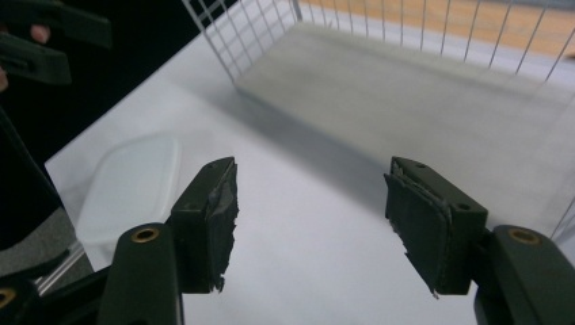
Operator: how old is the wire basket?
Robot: can't tell from the photo
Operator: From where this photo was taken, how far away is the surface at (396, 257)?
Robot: approx. 25.3 cm
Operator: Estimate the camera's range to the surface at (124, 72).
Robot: approx. 92.4 cm
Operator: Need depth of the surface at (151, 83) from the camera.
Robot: approx. 52.6 cm
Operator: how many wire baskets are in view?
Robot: one
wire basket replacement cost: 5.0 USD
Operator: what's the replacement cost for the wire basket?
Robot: The wire basket costs 5.0 USD to replace.
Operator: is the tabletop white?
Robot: yes, it's white
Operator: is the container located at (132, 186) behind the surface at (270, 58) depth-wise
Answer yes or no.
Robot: no
